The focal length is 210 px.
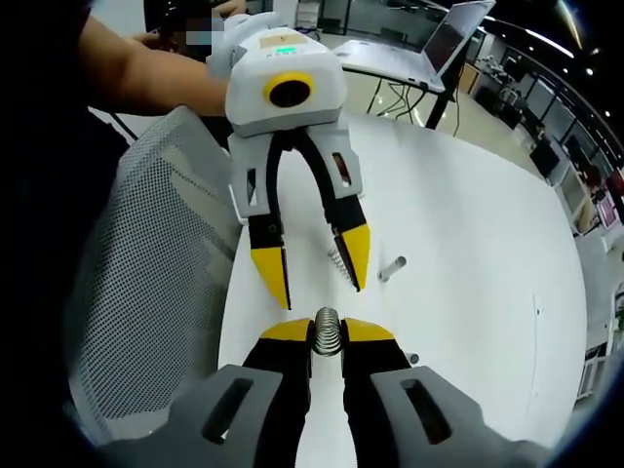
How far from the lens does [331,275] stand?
255 mm

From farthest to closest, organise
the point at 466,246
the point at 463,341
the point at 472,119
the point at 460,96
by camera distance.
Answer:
1. the point at 460,96
2. the point at 472,119
3. the point at 466,246
4. the point at 463,341

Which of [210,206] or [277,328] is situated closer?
[277,328]

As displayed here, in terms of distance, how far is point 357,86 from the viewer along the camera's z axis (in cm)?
217.5

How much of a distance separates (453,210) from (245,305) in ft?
1.232

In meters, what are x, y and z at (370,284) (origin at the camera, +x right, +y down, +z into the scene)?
(0.065, 0.067, 0.252)

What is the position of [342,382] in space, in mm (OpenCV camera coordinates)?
(26, 174, 191)

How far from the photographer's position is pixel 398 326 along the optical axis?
22.6 centimetres

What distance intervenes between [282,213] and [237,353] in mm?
200

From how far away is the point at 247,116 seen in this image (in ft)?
0.340

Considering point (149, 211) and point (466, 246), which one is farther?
point (466, 246)

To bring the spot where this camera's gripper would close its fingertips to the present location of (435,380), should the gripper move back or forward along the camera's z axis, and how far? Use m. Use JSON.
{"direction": "back", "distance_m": 0.080}

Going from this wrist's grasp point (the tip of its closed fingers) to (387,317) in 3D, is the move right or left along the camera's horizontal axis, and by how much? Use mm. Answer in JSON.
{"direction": "right", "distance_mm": 80}

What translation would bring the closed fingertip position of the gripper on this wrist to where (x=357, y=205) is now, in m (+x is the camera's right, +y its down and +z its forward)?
(0.022, -0.080, 0.017)

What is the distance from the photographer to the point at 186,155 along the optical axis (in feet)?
0.657

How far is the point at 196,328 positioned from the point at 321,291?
16.9 centimetres

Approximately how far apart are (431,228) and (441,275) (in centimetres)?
7.9

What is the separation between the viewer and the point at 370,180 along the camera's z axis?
337 millimetres

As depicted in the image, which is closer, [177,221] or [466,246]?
[177,221]

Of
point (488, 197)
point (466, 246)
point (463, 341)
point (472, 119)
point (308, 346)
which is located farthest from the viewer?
point (472, 119)

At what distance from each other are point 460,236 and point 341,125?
29.1 cm

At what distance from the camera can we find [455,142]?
444 mm

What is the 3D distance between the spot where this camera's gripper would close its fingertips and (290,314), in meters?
0.115

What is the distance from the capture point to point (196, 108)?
0.599 ft

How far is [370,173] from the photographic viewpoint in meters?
0.347

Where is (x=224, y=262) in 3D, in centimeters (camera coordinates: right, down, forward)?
(-14.0, 4.7, 28.1)

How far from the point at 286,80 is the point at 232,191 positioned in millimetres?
82
